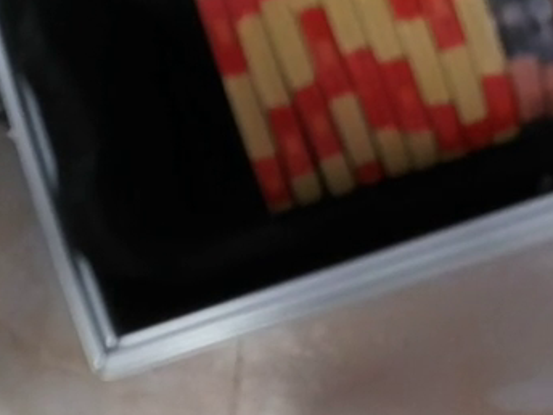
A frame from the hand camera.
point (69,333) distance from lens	148 mm
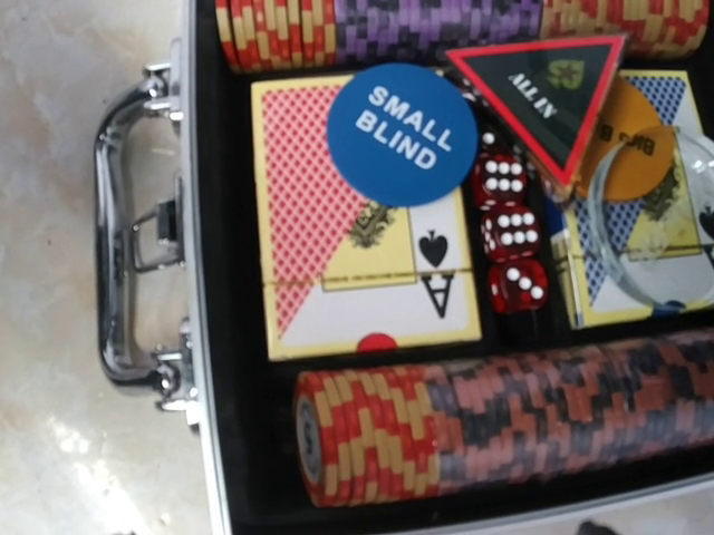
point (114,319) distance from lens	182 mm
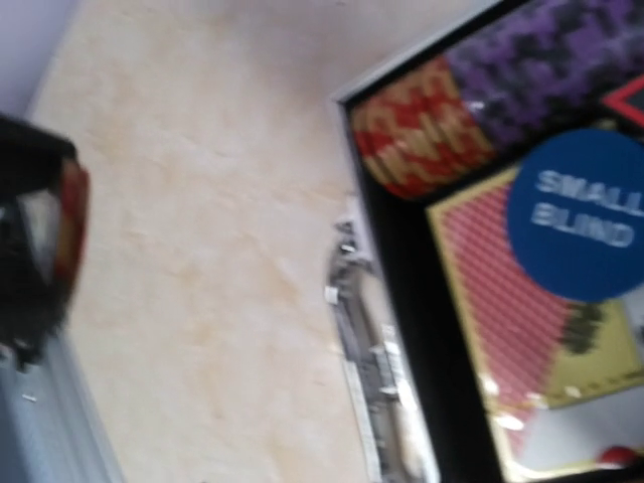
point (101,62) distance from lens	426 mm
